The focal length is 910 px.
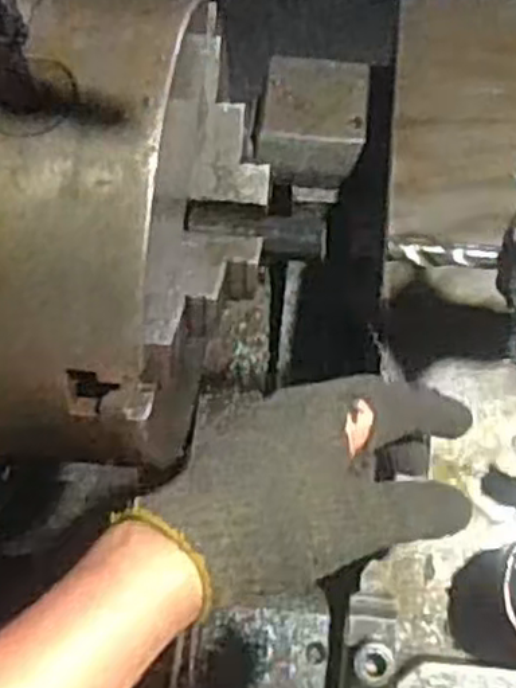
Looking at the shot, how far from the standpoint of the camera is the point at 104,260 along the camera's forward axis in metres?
0.346

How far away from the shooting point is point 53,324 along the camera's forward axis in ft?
1.181

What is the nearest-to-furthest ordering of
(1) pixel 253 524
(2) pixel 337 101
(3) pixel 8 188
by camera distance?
(3) pixel 8 188, (1) pixel 253 524, (2) pixel 337 101

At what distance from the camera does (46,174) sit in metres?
0.344

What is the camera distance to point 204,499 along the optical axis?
1.368 feet

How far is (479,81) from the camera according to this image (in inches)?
24.45

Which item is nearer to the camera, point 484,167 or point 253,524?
point 253,524

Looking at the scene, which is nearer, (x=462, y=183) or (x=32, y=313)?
(x=32, y=313)

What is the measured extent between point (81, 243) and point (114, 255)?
0.013 m

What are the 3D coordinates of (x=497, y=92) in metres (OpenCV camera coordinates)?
(0.168, -0.176, 0.615)

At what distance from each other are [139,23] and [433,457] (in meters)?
0.311

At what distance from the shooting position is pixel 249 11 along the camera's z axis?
1671 mm

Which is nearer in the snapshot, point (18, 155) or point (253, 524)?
point (18, 155)

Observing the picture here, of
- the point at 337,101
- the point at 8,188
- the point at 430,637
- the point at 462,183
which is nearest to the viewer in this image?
the point at 8,188

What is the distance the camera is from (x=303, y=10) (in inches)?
65.09

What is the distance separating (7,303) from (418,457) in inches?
9.78

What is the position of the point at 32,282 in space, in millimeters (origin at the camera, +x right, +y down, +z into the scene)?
(-86, -24, 354)

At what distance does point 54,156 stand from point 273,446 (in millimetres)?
167

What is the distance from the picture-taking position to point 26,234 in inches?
13.63

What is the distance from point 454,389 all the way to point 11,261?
0.305 meters

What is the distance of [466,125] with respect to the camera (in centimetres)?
60.4

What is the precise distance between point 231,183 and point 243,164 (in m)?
0.011

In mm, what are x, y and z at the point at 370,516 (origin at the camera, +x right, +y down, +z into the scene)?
(52, 78, 431)
